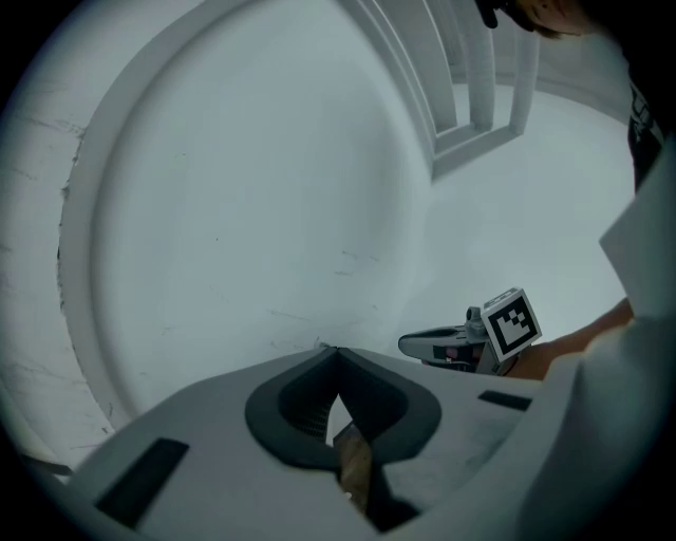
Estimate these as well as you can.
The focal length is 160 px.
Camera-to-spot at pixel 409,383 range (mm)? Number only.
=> 57
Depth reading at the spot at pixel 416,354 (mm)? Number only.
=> 206
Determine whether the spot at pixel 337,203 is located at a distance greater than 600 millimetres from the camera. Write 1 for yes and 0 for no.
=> 0
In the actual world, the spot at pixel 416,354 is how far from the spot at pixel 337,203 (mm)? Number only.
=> 262
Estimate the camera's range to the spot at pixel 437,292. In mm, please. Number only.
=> 697
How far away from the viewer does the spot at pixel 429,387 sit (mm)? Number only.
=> 52
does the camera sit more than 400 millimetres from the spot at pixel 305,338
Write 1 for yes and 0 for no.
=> 0
